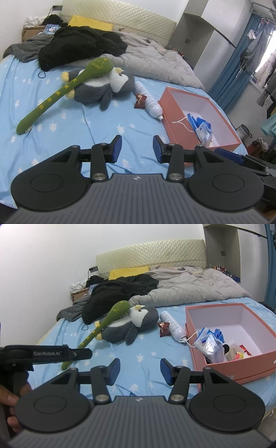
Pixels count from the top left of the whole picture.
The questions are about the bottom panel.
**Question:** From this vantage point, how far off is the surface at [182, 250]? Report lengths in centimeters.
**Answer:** 161.6 cm

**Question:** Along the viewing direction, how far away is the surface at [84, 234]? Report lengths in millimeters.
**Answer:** 1615 mm

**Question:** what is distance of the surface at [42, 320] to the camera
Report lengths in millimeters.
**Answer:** 1304 mm

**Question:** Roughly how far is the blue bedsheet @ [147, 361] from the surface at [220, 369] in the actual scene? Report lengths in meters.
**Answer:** 0.267 m

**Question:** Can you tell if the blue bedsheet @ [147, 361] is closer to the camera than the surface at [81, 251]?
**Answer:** yes

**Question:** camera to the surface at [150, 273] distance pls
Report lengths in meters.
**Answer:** 1.153 m

